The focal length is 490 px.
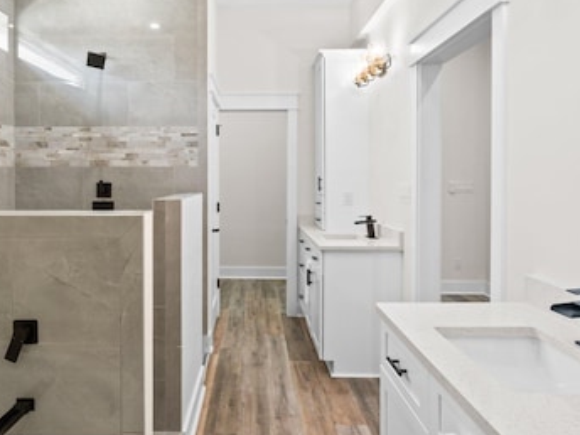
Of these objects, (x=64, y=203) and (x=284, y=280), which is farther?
(x=284, y=280)

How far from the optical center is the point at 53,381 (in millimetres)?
1362

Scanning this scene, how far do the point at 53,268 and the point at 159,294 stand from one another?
0.95 m

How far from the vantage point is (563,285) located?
5.55 ft

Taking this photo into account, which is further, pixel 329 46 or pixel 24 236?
pixel 329 46

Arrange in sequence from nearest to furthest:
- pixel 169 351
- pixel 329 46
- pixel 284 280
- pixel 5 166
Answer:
pixel 169 351 → pixel 5 166 → pixel 329 46 → pixel 284 280

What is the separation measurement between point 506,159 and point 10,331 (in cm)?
184

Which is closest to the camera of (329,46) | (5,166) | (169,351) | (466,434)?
(466,434)

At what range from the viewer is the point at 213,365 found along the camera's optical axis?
3.53m

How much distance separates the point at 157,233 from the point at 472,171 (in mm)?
3859

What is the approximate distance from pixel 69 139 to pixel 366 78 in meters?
2.37

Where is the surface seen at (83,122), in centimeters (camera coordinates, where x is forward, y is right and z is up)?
(366, -161, 74)

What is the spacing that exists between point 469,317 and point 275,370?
2.07m

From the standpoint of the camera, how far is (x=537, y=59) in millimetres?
1778

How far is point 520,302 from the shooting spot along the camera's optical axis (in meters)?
1.94

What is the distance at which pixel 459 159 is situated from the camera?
16.9ft

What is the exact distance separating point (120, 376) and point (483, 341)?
42.3 inches

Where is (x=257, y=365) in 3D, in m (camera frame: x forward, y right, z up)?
(3.57, -0.25, -1.04)

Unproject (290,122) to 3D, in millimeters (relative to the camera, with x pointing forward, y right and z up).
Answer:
(4832, -9, 945)

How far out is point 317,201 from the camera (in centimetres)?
466

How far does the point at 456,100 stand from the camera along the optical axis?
16.4 feet

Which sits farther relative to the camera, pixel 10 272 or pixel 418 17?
pixel 418 17

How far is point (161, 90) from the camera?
3.68m
